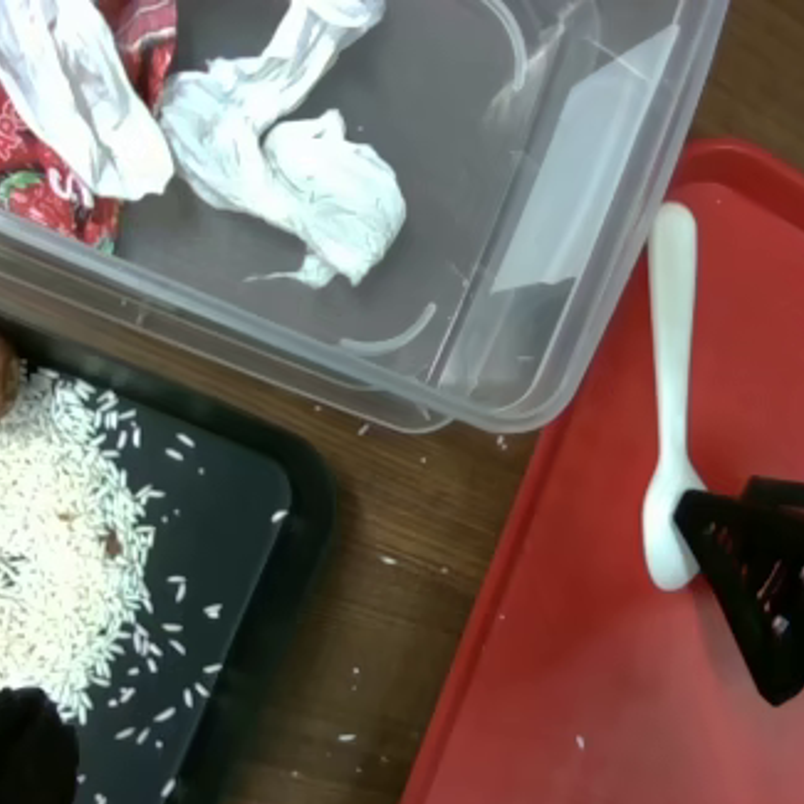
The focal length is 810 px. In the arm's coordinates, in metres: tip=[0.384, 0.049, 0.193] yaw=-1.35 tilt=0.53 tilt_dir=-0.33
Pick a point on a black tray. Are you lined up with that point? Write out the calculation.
Black tray: at (243, 510)
Spot straight below the gripper: (288, 533)
Offset right in the picture: about -0.016 m
Offset up in the picture: about 0.008 m
Picture right, in the arm's axes = (cos(yaw), sin(yaw)) = (cos(-1.35), sin(-1.35)) = (0.219, -0.976)
Picture up, in the arm's axes = (-sin(yaw), cos(yaw)) = (0.976, 0.219)
Move = offset right * picture right + offset up * picture up = -0.016 * (0.219, -0.976) + 0.008 * (0.976, 0.219) = (0.004, 0.017) m
Target = tip + move = (0.384, 0.049) + (0.004, 0.017) = (0.388, 0.066) m
Length of the move = sqrt(0.004^2 + 0.017^2) = 0.017 m
Lined up (within 0.02 m)? 0.017 < 0.02, so yes
